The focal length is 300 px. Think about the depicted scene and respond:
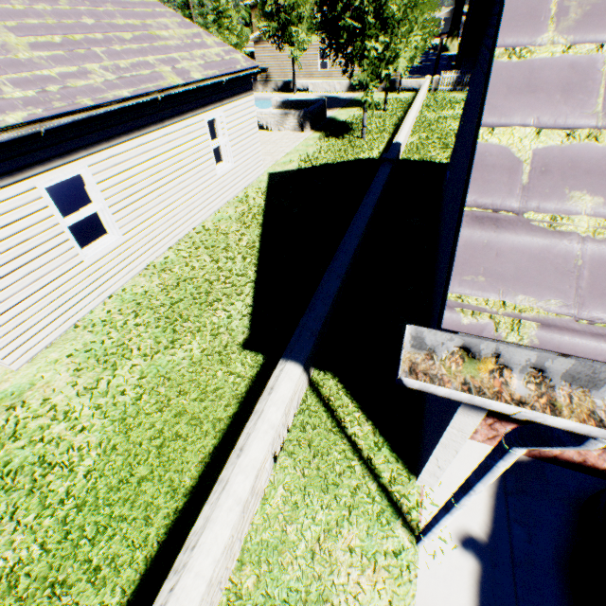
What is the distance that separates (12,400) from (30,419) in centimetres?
66

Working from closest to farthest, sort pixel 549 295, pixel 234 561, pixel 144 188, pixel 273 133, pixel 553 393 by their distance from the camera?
pixel 549 295, pixel 553 393, pixel 234 561, pixel 144 188, pixel 273 133

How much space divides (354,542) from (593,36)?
4372mm

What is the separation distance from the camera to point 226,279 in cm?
714

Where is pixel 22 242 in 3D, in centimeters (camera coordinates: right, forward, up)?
(-476, 513, 102)

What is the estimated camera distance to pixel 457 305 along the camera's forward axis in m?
1.12

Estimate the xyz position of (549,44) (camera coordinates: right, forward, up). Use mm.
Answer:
(967, 1188, 1016)

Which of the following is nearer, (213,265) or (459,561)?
(459,561)

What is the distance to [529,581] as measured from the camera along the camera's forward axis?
309cm

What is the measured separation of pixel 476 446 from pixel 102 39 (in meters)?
10.3

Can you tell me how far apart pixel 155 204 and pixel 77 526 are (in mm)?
6573

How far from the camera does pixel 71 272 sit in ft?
19.6

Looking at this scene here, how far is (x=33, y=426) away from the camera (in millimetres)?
4641

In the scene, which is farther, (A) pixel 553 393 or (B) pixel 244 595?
(B) pixel 244 595

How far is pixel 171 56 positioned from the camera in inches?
298

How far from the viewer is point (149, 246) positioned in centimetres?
766

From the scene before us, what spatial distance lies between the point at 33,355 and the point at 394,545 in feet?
21.9

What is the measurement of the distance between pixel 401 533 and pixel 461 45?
10.7 m

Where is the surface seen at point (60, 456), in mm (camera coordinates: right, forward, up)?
(-3394, 4234, -2150)

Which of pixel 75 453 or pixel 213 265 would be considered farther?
pixel 213 265

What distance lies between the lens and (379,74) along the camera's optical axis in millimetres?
12562

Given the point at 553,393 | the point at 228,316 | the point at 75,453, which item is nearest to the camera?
the point at 553,393

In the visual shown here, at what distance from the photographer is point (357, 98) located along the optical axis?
78.1 ft
